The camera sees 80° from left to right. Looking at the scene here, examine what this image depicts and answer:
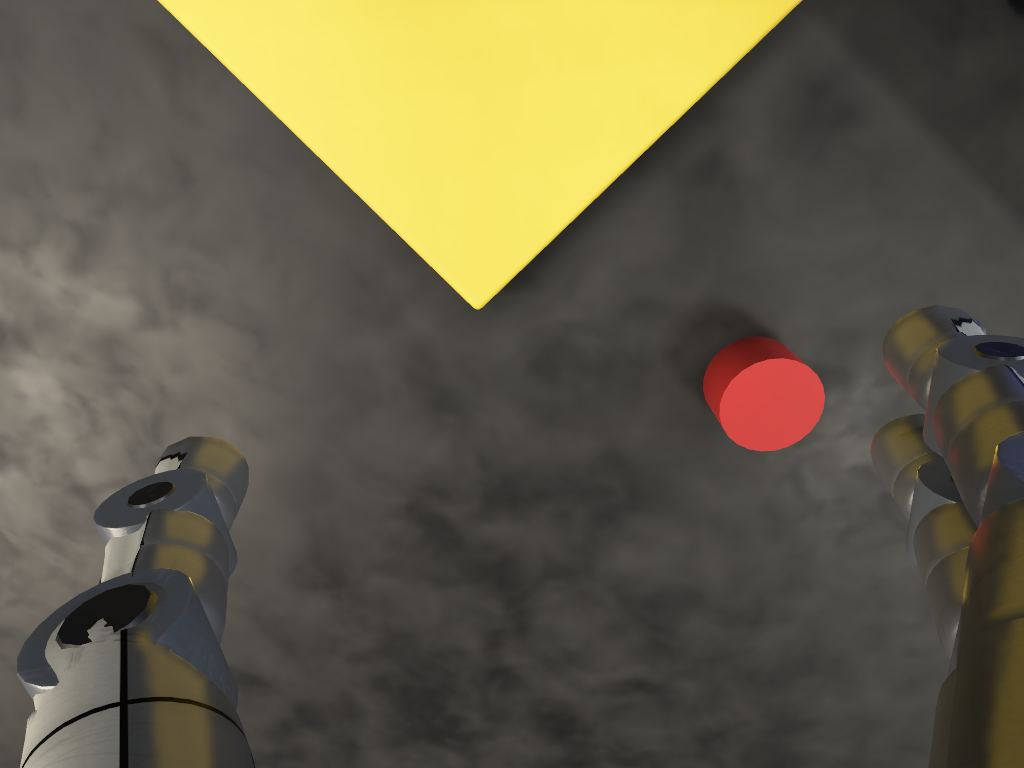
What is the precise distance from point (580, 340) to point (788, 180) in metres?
0.118

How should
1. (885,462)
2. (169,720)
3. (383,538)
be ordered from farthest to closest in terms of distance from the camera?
(383,538) → (885,462) → (169,720)

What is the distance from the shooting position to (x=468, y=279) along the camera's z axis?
27.3 cm

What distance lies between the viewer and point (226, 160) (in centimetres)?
27.7

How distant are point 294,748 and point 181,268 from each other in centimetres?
34.5

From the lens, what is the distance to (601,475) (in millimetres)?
336

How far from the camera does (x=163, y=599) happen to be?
0.262ft

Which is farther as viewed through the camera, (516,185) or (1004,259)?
(1004,259)

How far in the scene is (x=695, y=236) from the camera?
28.3 centimetres

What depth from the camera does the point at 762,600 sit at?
36.7 centimetres

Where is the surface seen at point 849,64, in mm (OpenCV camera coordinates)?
(141, -133, 253)

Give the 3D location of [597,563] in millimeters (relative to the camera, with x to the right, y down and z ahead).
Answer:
(51, 106, 360)

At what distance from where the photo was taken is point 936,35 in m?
0.248

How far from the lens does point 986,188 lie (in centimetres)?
27.1

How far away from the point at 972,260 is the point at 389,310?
27.7 cm

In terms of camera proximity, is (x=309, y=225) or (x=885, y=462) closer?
(x=885, y=462)

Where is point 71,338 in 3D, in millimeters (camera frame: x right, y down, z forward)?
(-228, -23, 314)

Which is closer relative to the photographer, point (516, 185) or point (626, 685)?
point (516, 185)

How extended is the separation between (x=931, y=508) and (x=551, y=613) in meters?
0.304

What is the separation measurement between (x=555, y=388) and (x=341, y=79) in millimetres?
170

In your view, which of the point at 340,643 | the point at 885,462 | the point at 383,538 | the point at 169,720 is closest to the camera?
the point at 169,720

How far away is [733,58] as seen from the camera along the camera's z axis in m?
0.235

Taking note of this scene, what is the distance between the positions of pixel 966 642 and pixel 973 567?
0.033 feet
